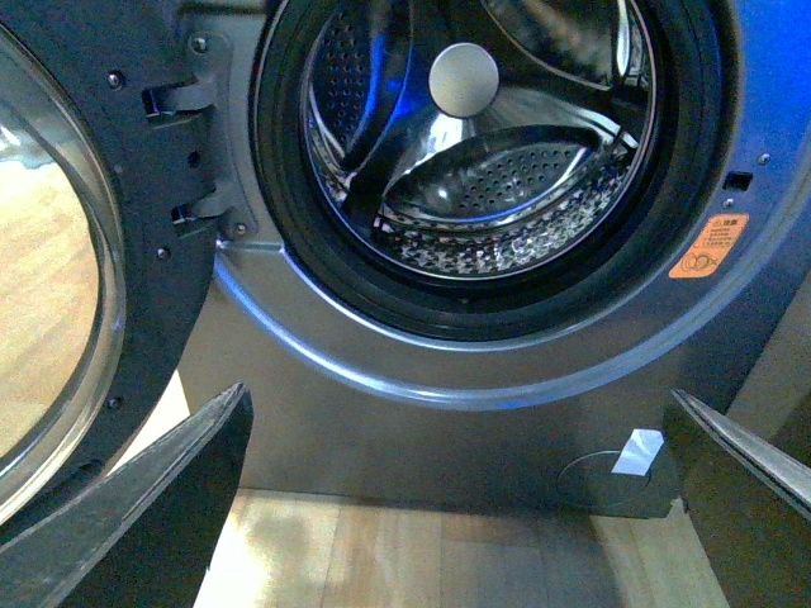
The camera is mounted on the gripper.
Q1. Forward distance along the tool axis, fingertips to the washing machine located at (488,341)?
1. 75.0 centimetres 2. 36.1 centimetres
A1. 2

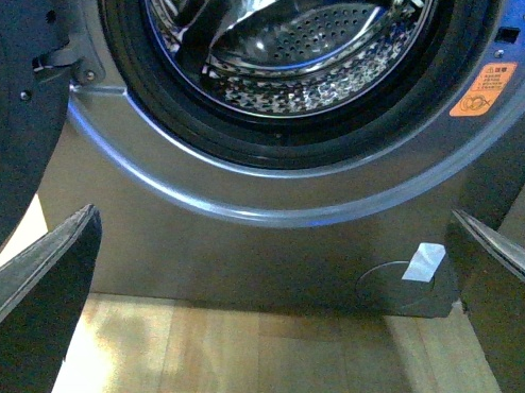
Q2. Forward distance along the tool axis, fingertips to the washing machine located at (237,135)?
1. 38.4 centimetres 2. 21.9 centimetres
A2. 1

